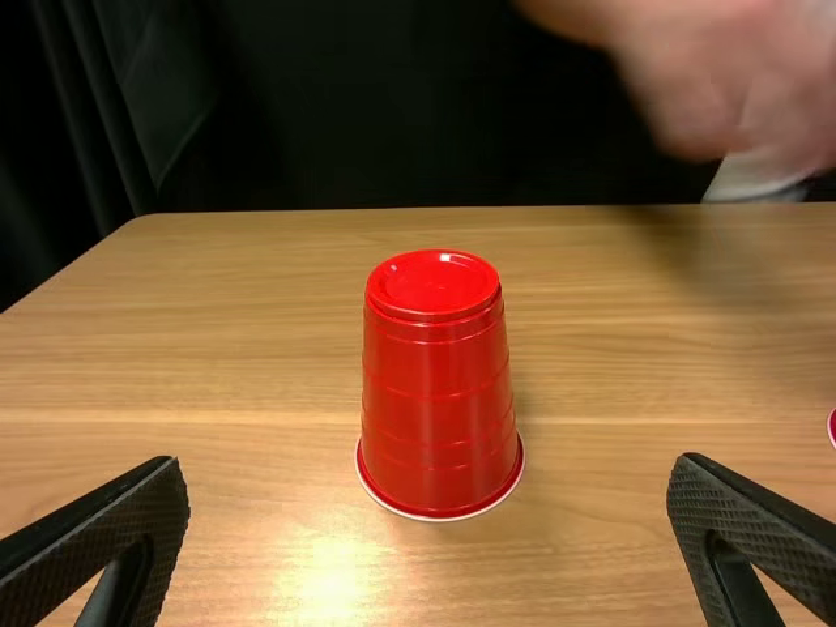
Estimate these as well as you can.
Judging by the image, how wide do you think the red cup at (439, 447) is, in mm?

70 millimetres

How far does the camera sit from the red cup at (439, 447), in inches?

9.3 inches

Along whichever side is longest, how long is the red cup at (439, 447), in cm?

13.5 centimetres

